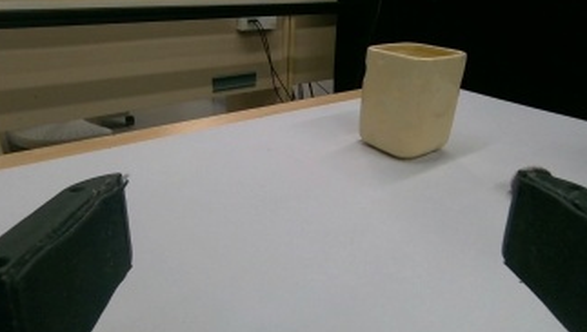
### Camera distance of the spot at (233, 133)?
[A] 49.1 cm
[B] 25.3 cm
[A] 49.1 cm

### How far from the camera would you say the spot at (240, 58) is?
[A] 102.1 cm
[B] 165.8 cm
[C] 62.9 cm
[B] 165.8 cm

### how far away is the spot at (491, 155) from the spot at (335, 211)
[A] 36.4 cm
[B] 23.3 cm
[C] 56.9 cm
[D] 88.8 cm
[B] 23.3 cm

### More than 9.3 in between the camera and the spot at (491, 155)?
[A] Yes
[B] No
[A] Yes

